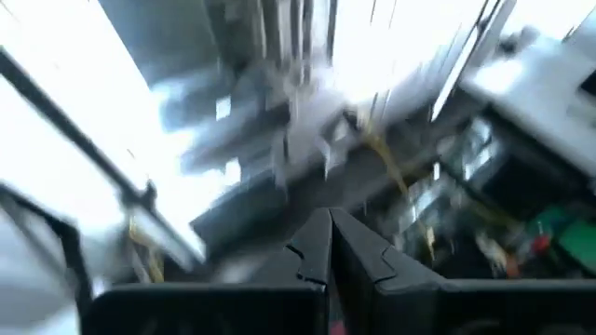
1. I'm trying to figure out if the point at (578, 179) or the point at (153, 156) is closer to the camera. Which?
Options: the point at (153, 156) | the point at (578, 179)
the point at (153, 156)
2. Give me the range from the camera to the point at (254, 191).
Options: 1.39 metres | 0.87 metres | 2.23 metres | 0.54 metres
2.23 metres
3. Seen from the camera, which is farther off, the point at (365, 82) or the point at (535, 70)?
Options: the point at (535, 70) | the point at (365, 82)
the point at (535, 70)
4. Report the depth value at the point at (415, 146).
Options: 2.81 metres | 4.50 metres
2.81 metres
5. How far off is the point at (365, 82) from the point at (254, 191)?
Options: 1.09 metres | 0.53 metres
1.09 metres
